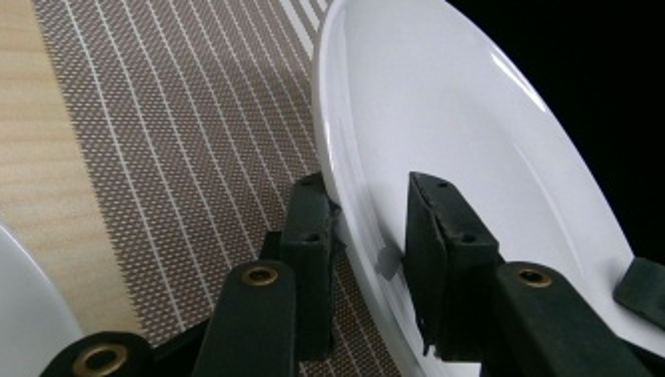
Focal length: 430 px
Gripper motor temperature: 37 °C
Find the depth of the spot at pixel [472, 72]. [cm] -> Approx. 21.5 cm.
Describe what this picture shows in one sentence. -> A black robot gripper has its jaws on either side of the rim of a tilted white plate, above a striped woven placemat on a light wooden surface.
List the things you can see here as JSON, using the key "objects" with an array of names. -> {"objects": ["white plate", "black gripper", "striped woven placemat", "light wooden surface", "white curved object at the left edge"]}
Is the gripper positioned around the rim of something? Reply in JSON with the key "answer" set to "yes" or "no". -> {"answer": "yes"}
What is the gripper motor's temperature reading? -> The gripper motor temperature reads 37 °C.
